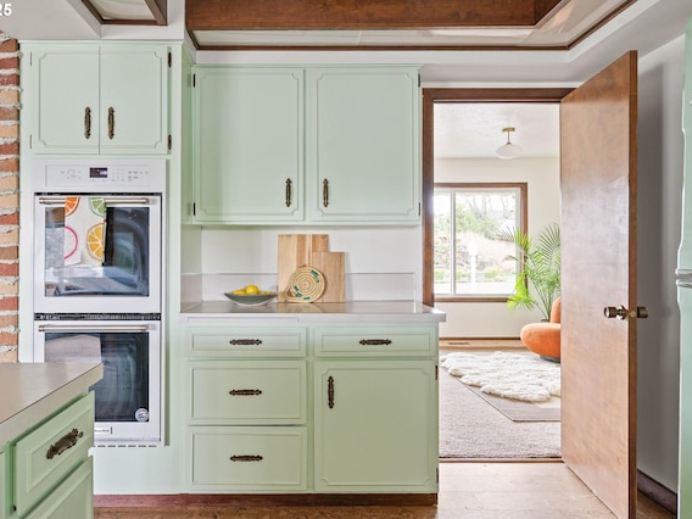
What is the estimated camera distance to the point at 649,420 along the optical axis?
2.77 meters

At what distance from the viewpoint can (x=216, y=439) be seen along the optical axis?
254cm

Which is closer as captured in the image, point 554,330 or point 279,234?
point 279,234

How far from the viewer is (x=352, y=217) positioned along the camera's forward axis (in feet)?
9.35

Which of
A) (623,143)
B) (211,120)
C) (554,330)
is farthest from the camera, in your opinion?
(554,330)

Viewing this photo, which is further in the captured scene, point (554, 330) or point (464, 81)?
point (554, 330)

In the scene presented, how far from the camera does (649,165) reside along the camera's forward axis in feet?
9.09

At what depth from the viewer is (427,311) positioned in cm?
265

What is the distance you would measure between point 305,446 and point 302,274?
0.93 m

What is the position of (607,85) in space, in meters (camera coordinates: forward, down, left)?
(2.51, -0.80, -1.21)

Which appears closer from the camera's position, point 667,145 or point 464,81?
point 667,145

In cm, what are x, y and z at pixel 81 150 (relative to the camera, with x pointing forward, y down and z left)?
(256, -51, 125)

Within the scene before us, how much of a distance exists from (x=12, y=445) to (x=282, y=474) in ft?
5.58

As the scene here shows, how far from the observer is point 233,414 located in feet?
8.31

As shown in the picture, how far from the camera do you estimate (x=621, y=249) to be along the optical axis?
235 centimetres

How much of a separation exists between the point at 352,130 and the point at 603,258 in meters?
1.38

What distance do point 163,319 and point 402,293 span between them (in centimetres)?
133

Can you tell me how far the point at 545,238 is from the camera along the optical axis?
7203 mm

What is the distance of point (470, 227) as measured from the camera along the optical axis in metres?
7.36

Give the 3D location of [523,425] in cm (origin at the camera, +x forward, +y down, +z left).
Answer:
(371, 114, -121)

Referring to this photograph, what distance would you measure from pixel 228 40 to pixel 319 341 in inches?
62.3

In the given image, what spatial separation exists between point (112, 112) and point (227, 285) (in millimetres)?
1094

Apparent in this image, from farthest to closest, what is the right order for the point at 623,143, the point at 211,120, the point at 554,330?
the point at 554,330, the point at 211,120, the point at 623,143
